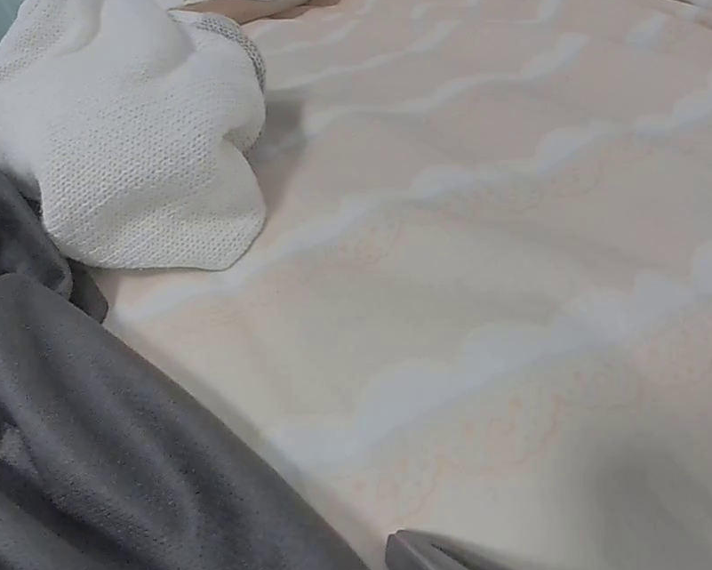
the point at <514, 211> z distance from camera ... 16.8 cm
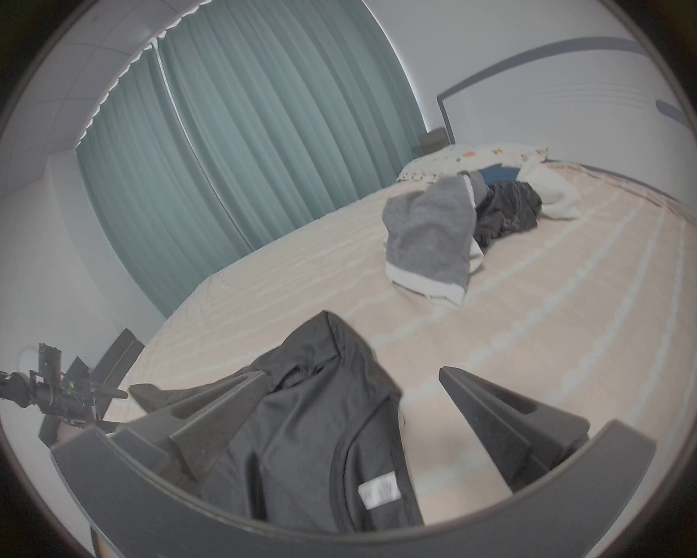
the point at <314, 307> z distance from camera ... 34.2 cm
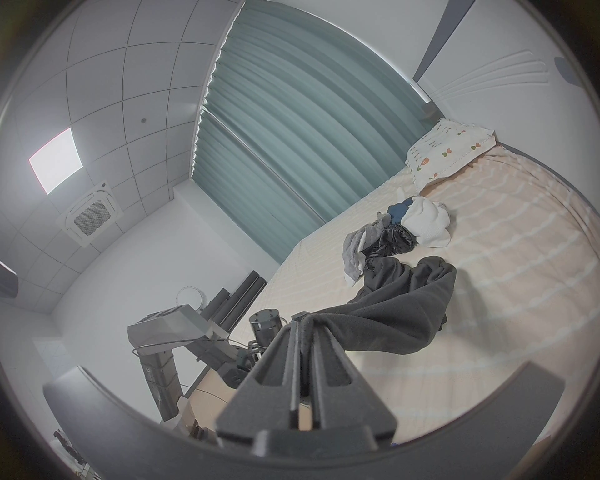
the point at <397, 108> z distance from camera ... 102.3 cm
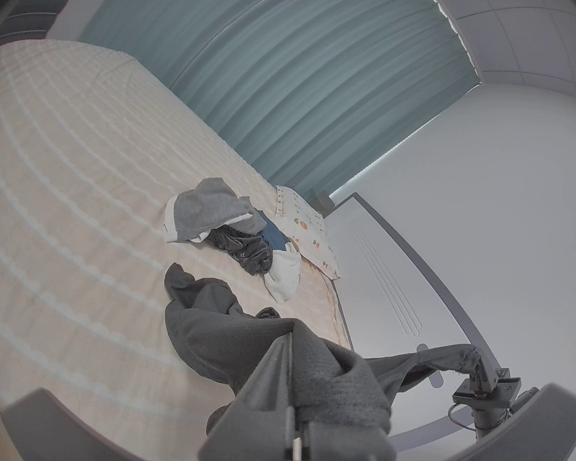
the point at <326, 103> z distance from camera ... 134.5 cm
